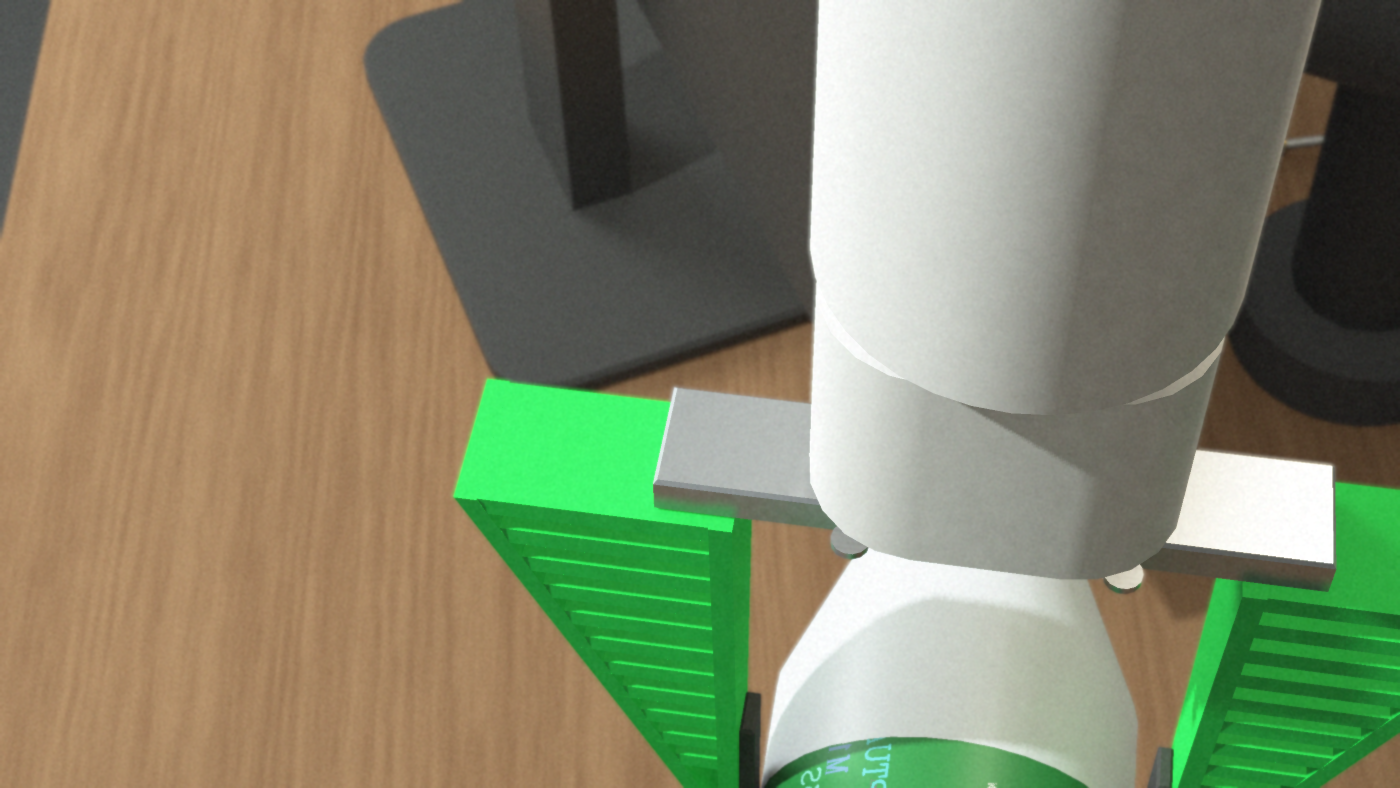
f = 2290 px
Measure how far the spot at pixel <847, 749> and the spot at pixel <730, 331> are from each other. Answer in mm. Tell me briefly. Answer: Best guess: 526 mm.
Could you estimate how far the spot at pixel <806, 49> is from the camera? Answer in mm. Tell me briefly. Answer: About 633 mm from the camera.
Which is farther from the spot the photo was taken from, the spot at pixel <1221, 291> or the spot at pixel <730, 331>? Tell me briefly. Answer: The spot at pixel <730, 331>.
